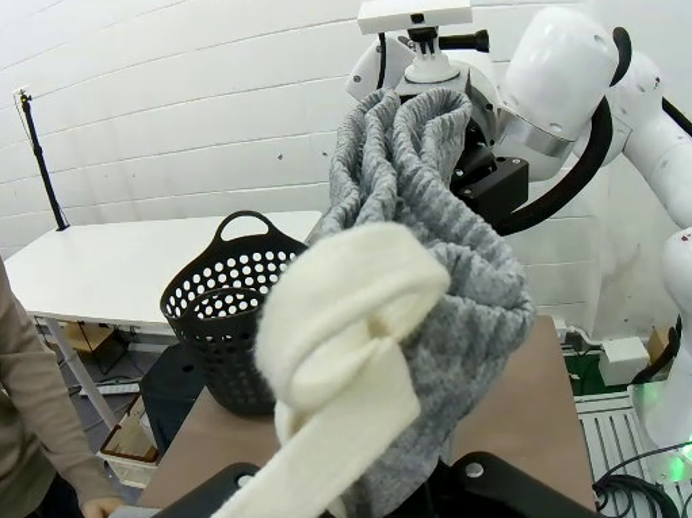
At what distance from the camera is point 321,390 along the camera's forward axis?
0.206ft

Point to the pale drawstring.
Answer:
[343,325]

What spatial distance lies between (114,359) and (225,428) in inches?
79.32

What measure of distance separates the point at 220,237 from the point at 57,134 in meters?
1.618

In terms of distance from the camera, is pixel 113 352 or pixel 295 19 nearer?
pixel 295 19

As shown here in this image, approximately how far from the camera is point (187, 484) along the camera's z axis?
0.591 meters

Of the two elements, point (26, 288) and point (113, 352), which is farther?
point (113, 352)

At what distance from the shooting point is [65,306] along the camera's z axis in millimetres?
1156

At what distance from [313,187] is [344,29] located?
1.881 feet

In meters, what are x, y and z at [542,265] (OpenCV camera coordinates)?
(0.743, 0.028, 1.753)

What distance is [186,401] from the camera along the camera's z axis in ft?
3.861

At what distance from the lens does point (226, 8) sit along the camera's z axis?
1.497 m

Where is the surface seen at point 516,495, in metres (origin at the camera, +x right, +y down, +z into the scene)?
(0.034, 0.047, 0.086)

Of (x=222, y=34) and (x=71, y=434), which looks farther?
(x=222, y=34)

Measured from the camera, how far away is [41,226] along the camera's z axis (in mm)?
2122

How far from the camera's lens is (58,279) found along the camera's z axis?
1.312 m

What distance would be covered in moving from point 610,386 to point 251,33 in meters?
1.746

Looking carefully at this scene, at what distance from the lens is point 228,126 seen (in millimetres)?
1701
